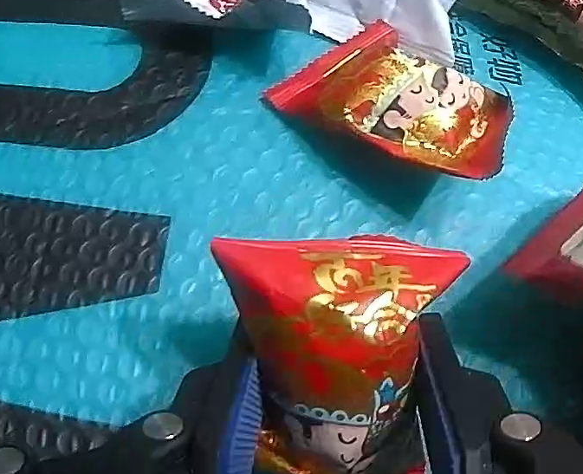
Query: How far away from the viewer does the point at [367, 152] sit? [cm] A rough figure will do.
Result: ~17cm
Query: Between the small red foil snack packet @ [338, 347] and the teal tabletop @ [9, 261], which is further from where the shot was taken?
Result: The teal tabletop
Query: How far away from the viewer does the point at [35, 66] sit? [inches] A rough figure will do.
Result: ~7in
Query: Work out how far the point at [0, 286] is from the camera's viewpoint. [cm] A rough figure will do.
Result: ~13cm
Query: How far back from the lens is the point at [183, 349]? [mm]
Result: ~135mm
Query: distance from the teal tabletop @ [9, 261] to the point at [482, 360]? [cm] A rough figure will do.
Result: ~14cm
